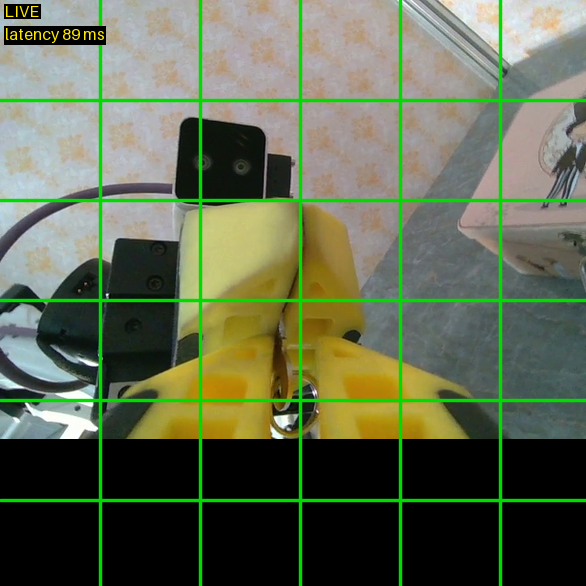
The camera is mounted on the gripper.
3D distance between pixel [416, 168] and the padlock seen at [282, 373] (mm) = 717
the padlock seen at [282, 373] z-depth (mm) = 92
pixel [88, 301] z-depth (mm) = 195
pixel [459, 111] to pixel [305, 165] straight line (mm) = 347
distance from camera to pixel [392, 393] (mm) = 72
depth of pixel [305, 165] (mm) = 716
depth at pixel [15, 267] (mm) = 651
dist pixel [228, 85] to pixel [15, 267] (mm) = 518
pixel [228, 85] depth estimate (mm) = 682
